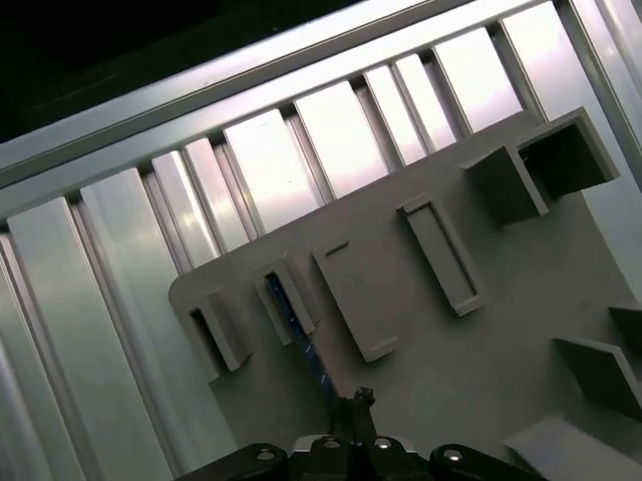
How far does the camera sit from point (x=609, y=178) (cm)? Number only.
16.3
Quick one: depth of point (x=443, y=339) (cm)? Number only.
19.4
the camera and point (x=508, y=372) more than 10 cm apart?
Yes.
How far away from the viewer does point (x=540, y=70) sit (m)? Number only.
0.210
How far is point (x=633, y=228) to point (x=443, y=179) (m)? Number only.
0.104
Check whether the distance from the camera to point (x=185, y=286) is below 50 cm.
Yes.
